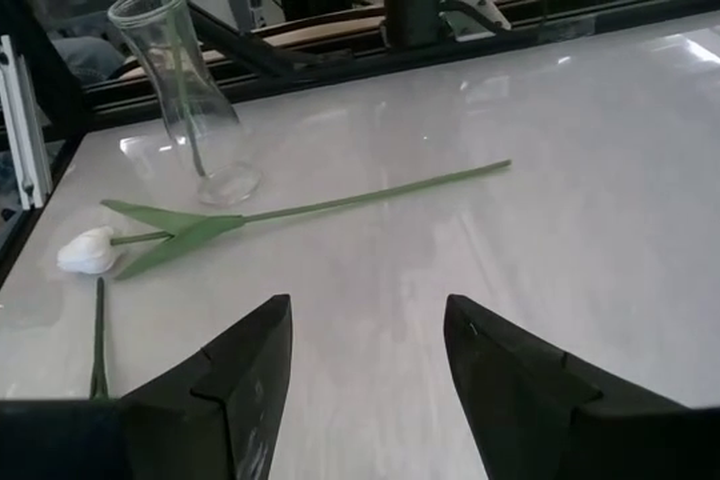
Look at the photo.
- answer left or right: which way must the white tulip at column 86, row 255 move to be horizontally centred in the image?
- Right.
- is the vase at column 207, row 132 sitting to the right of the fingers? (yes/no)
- No.
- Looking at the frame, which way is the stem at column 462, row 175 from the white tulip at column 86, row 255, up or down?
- Up.
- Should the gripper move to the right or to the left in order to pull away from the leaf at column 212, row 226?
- Right.
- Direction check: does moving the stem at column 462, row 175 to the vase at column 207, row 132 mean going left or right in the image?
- Left.
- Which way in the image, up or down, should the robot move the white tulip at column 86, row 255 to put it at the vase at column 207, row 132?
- Up.
